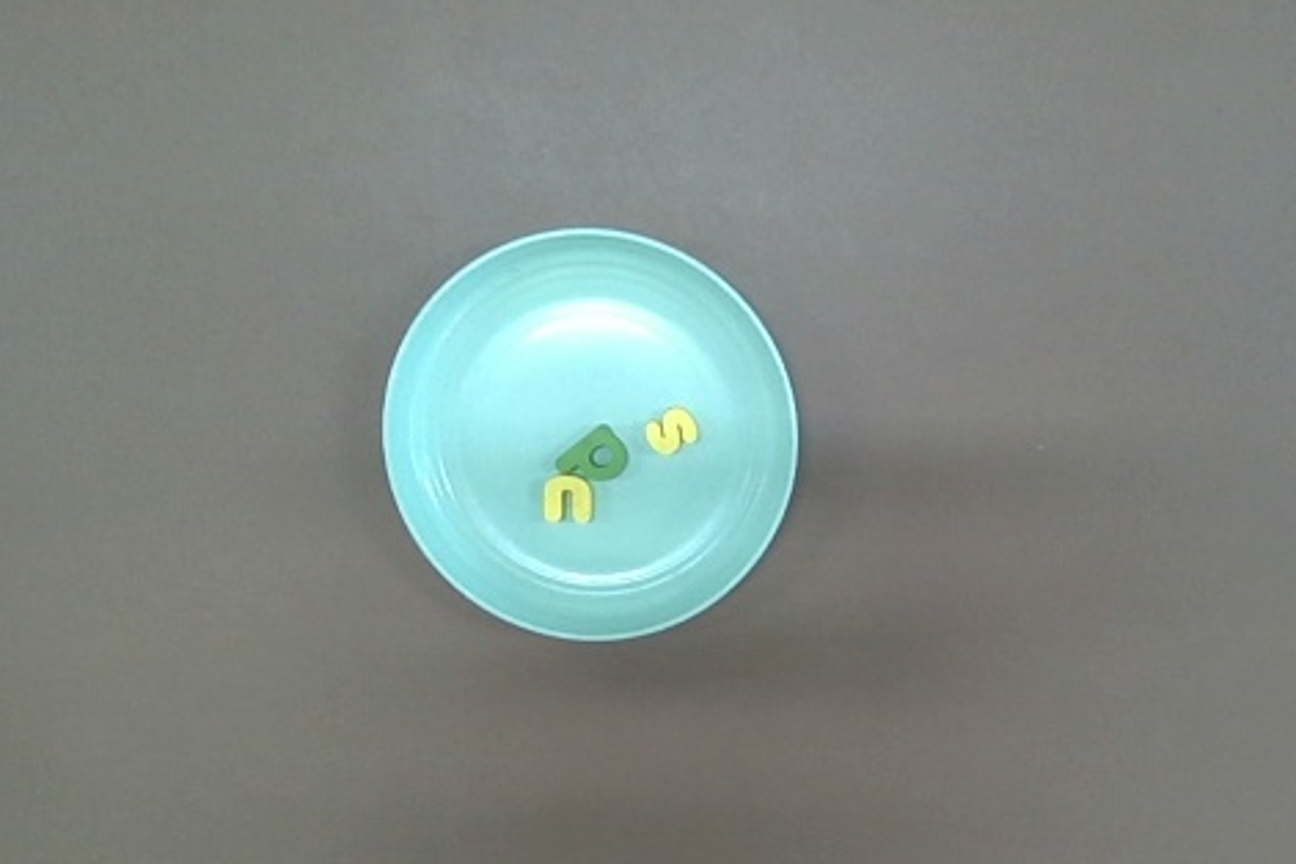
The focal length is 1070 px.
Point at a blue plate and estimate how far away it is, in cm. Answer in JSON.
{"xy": [592, 414], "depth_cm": 52.9}
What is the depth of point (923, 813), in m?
0.589
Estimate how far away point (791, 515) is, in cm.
54.7
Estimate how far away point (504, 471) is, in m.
0.535
